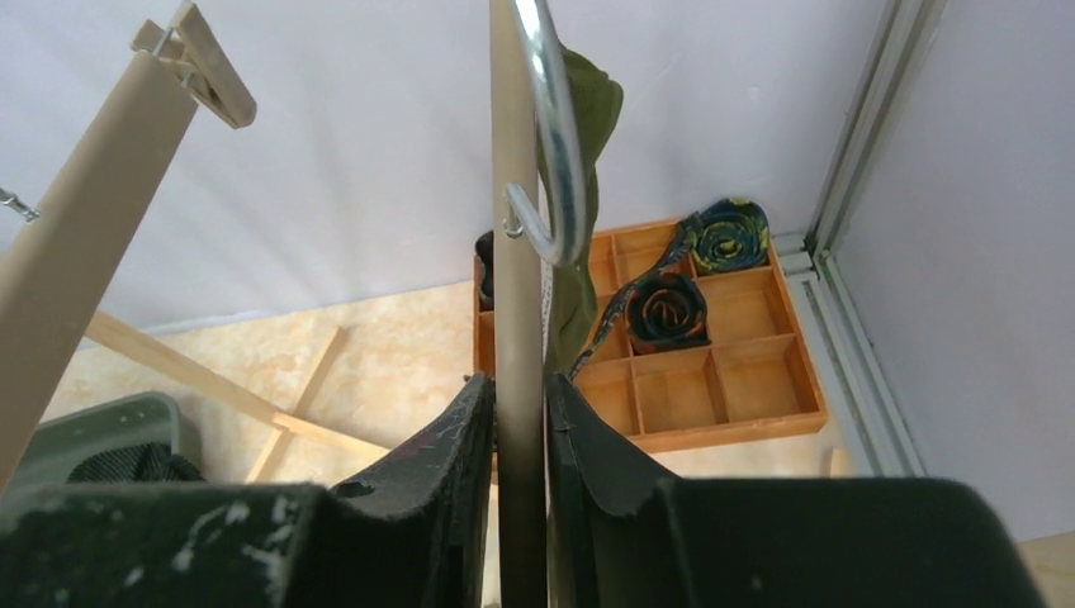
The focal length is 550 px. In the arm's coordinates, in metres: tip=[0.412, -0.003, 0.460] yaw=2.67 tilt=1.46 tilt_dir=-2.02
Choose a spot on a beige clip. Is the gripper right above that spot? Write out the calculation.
Beige clip: at (192, 56)
Where the gripper would land: (523, 383)
Error right in the picture ≈ -0.138 m
Error up in the picture ≈ 0.150 m
Picture right, in the arm's axes = (cos(yaw), sin(yaw)) = (cos(2.67), sin(2.67)) = (-0.891, 0.454)
Picture up, in the arm's axes = (-sin(yaw), cos(yaw)) = (-0.454, -0.891)
Move = error right × picture right + error up × picture up = -0.138 × (-0.891, 0.454) + 0.150 × (-0.454, -0.891) = (0.055, -0.196) m
New position = tip + move = (0.412, -0.003) + (0.055, -0.196) = (0.467, -0.199) m
Distance to move = √(0.055² + (-0.196)²) = 0.204 m
Lined up (within 0.02 m)? 0.204 ≥ 0.02, so no
